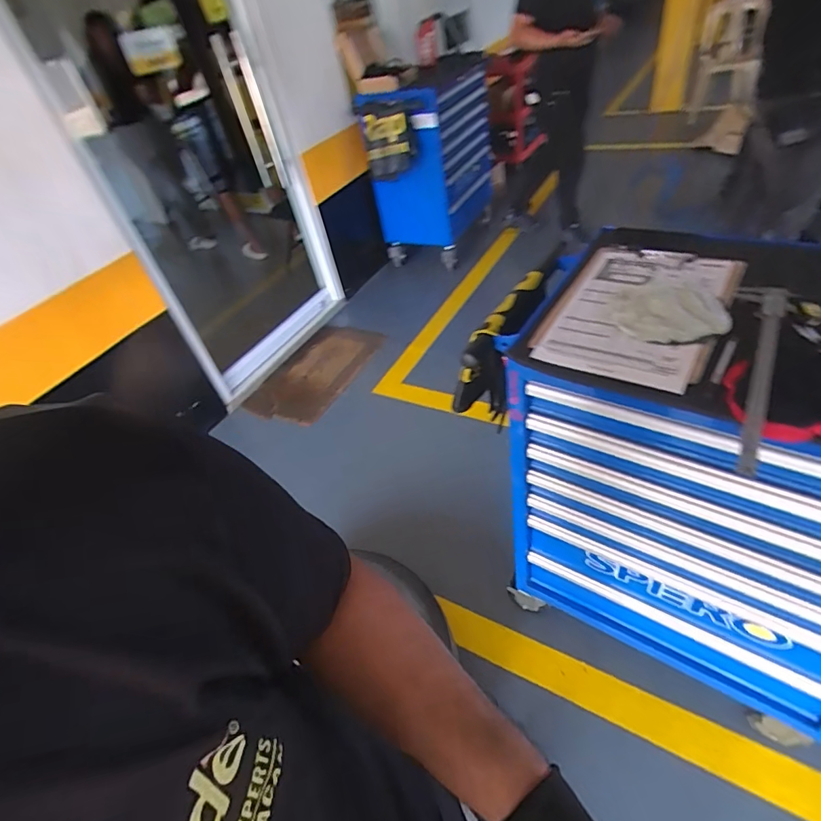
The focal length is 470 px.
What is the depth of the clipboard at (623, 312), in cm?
78.1
